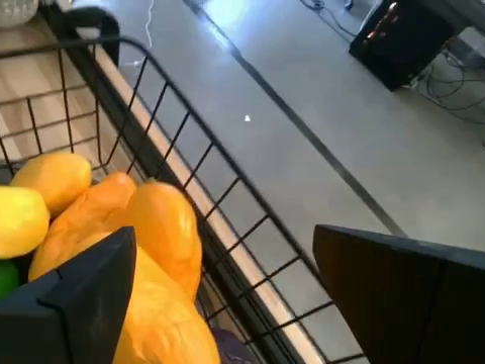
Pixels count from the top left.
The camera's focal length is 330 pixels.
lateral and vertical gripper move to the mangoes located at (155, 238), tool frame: Left: 1.5 in, then down: 2.1 in
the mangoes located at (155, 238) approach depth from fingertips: 3.6 in
